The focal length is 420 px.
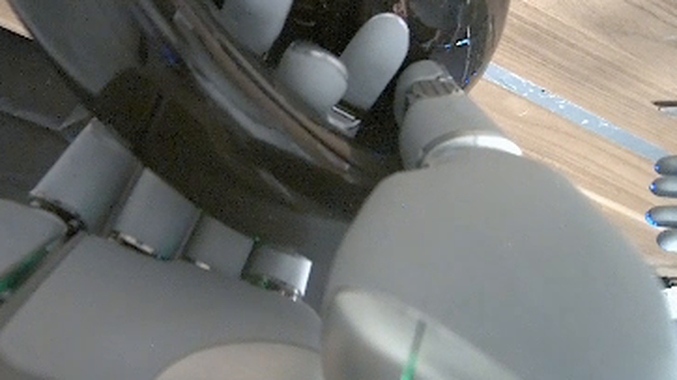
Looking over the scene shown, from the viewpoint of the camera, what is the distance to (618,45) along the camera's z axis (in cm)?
43.5

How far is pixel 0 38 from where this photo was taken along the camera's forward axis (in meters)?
0.476

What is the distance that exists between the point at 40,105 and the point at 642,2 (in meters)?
0.647

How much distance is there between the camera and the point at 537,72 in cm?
46.8

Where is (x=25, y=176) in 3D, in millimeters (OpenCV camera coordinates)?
(-389, -14, 449)

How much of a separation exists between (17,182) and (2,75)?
0.473ft

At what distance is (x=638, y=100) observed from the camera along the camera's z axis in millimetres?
492

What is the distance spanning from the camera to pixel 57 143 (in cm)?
47.8

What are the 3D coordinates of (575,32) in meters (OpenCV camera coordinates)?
(0.208, -0.134, 0.425)

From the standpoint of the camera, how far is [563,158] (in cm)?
58.6

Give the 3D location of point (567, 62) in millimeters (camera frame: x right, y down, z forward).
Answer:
(215, -116, 455)

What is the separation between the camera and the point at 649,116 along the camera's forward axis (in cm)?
51.2

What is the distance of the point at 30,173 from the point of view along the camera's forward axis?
0.453 m

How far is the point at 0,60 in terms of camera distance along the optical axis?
47.1cm
